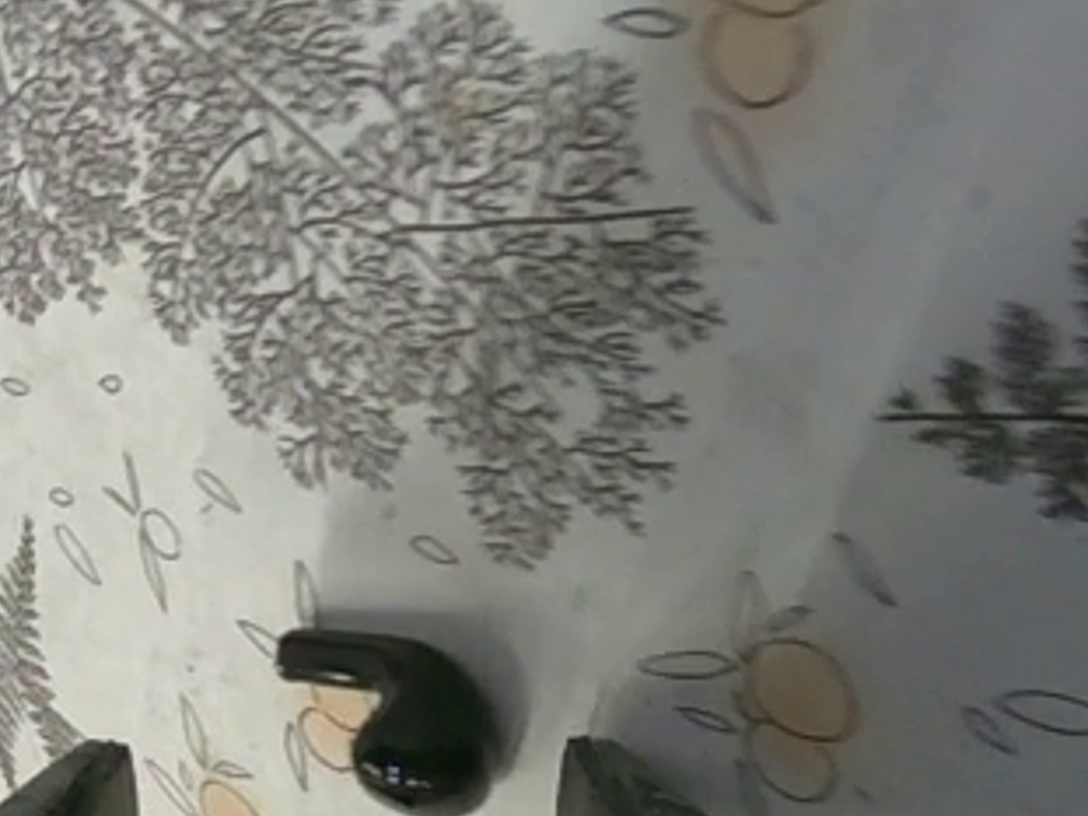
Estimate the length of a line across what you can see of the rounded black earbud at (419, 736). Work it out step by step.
True size ≈ 2.4 cm
Edges: (343, 632), (471, 807)
Apparent size = √((471 − 343)² + (807 − 632)²) = 217 px
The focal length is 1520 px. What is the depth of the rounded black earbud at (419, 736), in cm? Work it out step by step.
Distance from the camera = focal length × true size ÷ apparent size = 1520 × 2.4 ÷ 217 = 16.8 cm
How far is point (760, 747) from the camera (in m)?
0.136
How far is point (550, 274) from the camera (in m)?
0.130
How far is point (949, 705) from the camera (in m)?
0.120
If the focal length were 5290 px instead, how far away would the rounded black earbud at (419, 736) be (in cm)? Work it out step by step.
Distance from the camera = focal length × true size ÷ apparent size = 5290 × 2.4 ÷ 217 = 58.5 cm
